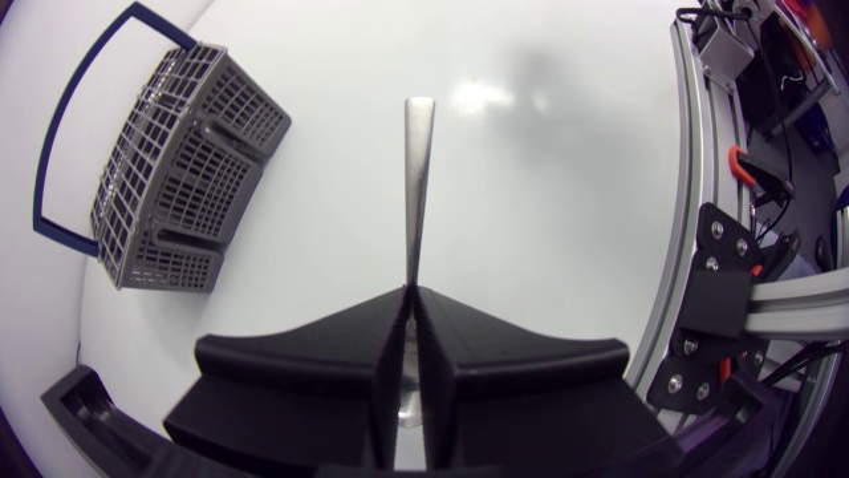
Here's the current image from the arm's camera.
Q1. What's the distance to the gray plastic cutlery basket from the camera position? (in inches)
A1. 7.5

